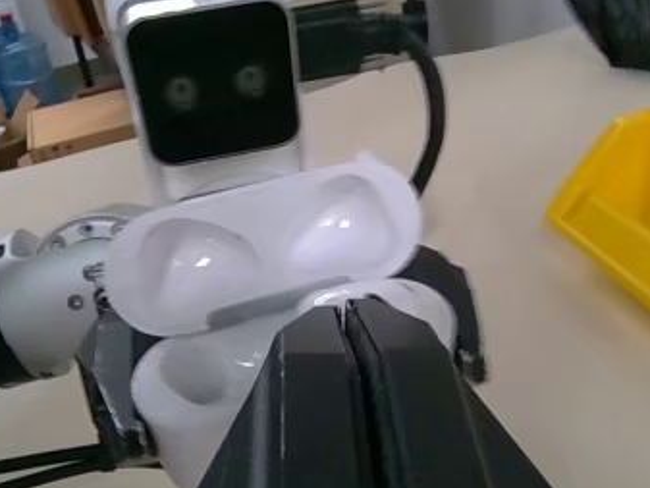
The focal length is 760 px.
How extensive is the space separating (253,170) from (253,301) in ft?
0.269

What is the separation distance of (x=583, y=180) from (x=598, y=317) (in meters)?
0.077

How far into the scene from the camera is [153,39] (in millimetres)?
186

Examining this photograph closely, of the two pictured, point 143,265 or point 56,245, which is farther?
point 56,245

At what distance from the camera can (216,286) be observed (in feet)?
0.443

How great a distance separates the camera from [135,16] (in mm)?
183

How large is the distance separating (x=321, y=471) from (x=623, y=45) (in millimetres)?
758

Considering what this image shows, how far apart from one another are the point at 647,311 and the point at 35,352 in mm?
301

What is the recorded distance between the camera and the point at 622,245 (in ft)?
1.264

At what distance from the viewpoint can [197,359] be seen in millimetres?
130

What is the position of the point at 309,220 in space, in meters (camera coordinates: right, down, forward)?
(-0.003, -0.004, 0.129)

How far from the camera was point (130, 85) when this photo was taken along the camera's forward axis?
191 millimetres

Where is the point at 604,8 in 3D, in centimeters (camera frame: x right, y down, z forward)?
(26.6, -22.4, 74.3)

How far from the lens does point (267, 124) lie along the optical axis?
20.5 cm

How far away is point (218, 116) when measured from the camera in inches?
7.86

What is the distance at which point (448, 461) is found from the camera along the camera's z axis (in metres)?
0.064

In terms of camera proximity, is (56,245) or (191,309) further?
(56,245)

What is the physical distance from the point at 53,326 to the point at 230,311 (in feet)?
0.514

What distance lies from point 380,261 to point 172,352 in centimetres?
4.0

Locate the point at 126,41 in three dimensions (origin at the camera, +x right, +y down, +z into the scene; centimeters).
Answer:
(-4.8, -4.9, 18.4)
